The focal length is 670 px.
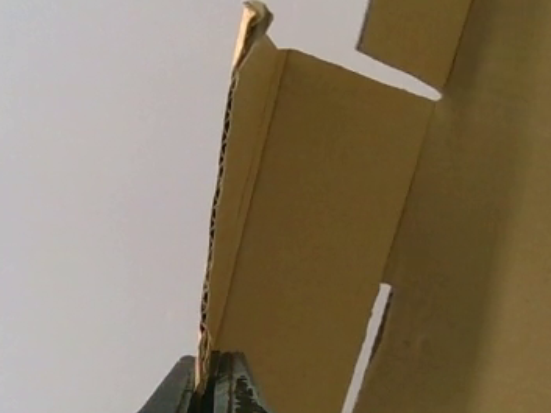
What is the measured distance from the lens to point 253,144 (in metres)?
0.192

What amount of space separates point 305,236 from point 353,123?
0.037 m

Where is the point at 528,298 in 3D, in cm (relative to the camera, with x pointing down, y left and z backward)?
(3.0, -8.1, -21.8)

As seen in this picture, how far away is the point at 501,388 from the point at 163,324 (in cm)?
44.1

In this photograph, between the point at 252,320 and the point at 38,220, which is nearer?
the point at 252,320

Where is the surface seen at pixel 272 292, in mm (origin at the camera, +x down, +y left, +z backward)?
(26, 1, -201)

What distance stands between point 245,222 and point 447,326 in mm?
76

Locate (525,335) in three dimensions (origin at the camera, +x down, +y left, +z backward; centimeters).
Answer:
(4.2, -8.1, -21.8)

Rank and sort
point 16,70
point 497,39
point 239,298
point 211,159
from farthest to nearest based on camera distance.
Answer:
1. point 211,159
2. point 16,70
3. point 497,39
4. point 239,298

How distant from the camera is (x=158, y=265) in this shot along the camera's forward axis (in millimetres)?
609

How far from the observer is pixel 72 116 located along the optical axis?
574 mm

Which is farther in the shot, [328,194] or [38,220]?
[38,220]

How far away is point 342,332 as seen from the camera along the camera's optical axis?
21.2 cm

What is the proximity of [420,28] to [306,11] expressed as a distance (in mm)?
422

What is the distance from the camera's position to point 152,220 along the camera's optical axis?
1.976 ft

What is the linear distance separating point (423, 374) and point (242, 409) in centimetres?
12.6

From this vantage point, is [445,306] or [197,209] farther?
[197,209]

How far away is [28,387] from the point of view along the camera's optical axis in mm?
594

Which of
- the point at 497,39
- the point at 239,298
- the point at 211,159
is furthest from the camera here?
the point at 211,159

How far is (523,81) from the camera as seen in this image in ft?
0.710

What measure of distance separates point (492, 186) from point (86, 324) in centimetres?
46.8

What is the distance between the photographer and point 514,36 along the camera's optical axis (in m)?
0.216

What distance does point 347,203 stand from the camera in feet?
0.685
